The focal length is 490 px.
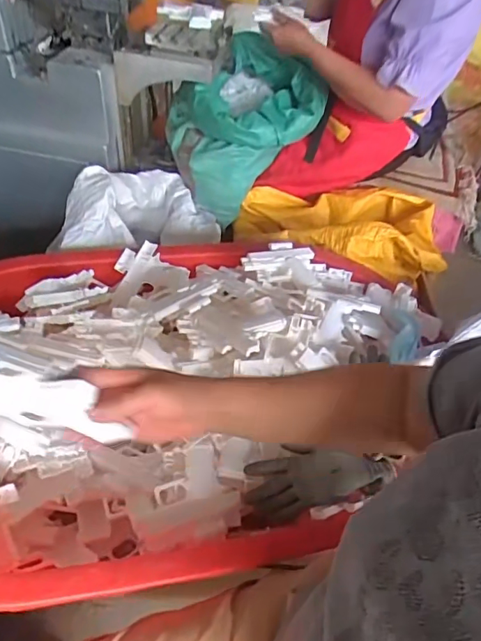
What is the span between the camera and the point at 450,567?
243mm

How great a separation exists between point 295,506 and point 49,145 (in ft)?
3.19

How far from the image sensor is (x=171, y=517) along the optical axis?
2.095 ft

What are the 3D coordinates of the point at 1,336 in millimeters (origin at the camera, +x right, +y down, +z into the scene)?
(-359, 25, 734)

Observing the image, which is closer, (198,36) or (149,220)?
(198,36)

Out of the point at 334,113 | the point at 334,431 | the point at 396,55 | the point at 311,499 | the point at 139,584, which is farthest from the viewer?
the point at 334,113

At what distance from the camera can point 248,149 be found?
3.518 feet

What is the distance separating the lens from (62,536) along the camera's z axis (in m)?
0.70

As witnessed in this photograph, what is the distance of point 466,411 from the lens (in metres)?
0.34

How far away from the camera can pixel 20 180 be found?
1246 millimetres

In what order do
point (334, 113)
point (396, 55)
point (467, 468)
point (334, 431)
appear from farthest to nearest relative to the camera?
point (334, 113) > point (396, 55) > point (334, 431) > point (467, 468)

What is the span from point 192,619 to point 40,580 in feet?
0.58

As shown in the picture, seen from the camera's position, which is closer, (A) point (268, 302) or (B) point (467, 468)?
(B) point (467, 468)

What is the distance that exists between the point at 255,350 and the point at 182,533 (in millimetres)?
276

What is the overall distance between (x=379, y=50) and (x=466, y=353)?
2.810ft

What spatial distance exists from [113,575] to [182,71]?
37.30 inches

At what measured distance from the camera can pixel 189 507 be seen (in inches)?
25.48

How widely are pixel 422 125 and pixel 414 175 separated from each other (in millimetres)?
121

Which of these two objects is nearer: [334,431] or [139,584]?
[334,431]

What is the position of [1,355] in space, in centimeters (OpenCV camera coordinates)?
(-33.9, 5.0, 69.1)

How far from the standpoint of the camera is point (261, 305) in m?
0.87

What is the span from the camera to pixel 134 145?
118.3cm

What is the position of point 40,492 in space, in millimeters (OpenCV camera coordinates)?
(-288, 248, 701)
